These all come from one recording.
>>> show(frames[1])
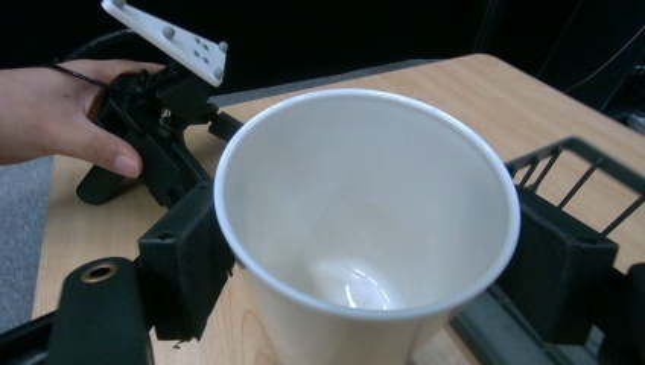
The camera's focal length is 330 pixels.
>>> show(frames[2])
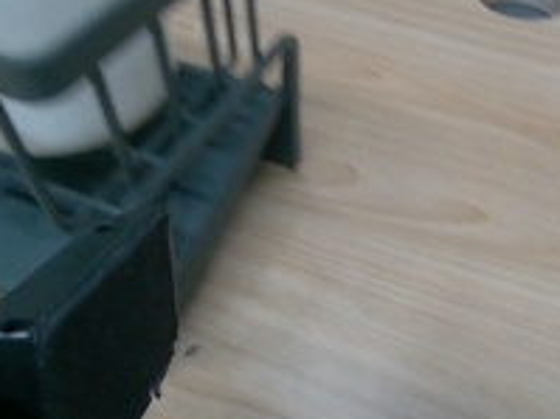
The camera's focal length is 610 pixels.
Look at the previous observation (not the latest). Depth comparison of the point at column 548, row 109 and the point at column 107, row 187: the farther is the point at column 548, row 109.
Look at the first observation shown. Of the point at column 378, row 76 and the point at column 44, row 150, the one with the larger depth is the point at column 378, row 76.
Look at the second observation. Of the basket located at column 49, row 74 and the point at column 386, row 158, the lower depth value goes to the basket located at column 49, row 74.
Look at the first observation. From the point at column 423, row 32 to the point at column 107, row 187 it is 139.6 centimeters.
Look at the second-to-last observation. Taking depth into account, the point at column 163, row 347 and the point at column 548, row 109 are 48.6 centimeters apart.
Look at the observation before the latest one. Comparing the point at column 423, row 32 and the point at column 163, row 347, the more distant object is the point at column 423, row 32.
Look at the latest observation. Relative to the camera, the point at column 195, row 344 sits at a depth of 18.7 centimeters.
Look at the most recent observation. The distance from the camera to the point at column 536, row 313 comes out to 18.5 centimeters.
